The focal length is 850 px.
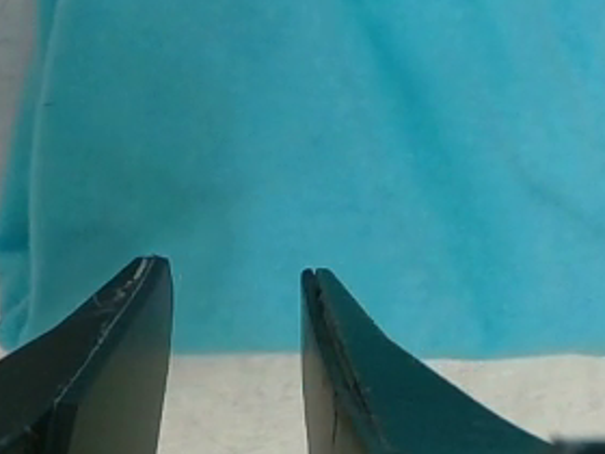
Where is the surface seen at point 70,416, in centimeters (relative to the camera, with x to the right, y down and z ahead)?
(-2.2, 1.8, 8.1)

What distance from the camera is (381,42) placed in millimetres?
196

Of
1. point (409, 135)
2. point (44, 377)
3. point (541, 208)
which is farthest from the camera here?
point (541, 208)

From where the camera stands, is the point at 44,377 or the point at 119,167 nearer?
the point at 44,377

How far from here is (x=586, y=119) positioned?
234mm

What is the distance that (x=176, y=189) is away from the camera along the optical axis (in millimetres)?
184

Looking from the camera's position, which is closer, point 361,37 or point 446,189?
point 361,37

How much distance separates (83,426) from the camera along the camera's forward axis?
8.2cm

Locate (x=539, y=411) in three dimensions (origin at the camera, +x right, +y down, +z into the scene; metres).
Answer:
(0.078, 0.061, 0.287)

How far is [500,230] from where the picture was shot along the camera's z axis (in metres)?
0.235

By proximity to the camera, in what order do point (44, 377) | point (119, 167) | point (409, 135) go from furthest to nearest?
point (409, 135), point (119, 167), point (44, 377)

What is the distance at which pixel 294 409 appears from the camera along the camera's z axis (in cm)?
23.9

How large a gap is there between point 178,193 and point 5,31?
4.9 centimetres

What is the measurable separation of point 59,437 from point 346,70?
0.135 meters

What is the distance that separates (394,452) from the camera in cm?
7.2

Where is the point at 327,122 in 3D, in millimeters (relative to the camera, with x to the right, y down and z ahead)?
(6, -24, 198)

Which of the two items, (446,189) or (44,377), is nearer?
(44,377)

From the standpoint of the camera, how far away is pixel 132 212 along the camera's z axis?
181mm

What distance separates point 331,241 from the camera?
209 millimetres

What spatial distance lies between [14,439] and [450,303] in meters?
0.176

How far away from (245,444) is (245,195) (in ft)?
0.261

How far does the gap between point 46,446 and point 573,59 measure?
0.187 metres
